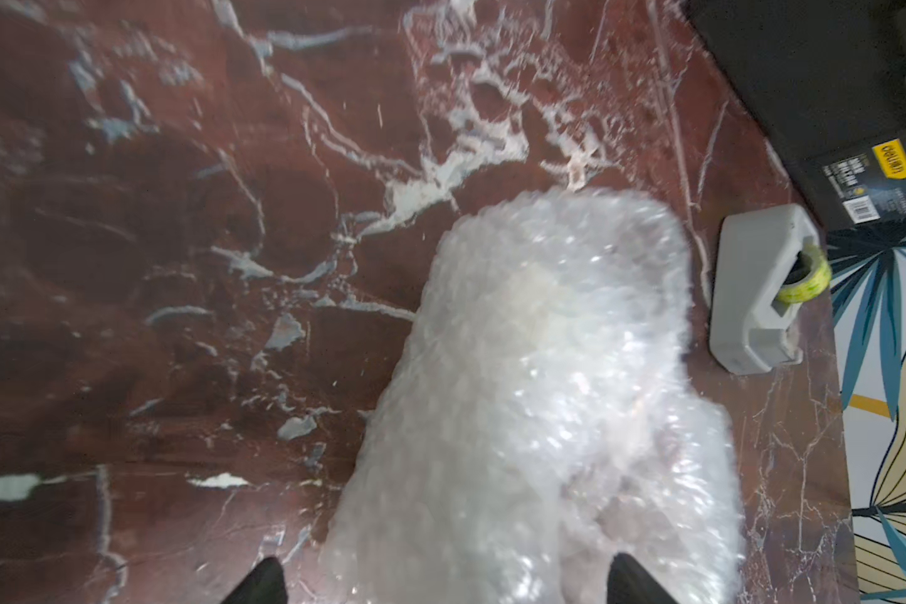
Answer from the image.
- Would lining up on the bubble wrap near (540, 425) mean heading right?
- Yes.
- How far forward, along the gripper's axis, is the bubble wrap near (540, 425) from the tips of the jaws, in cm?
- Roughly 2.4 cm.
